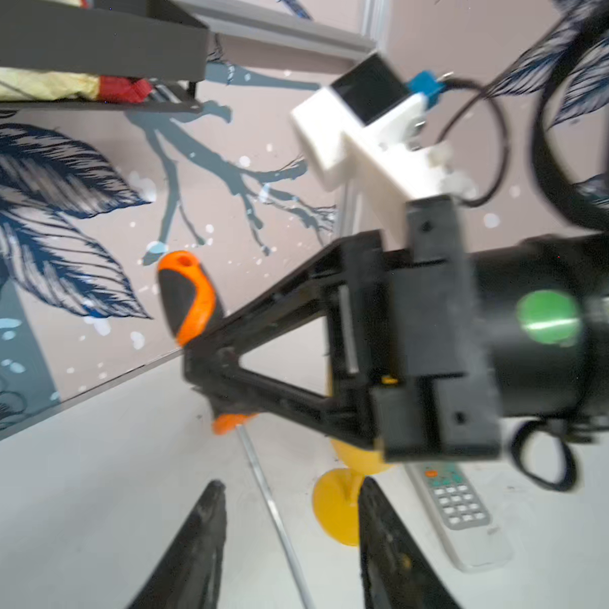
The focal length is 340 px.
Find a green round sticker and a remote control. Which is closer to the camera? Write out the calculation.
Green round sticker: at (547, 309), depth: about 10.0 cm
Remote control: at (472, 538), depth: about 31.6 cm
Compare the depths: 10.0 < 31.6
Closer to the camera: green round sticker
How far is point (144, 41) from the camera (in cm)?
24.5
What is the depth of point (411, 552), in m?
0.07
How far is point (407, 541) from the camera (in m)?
0.07
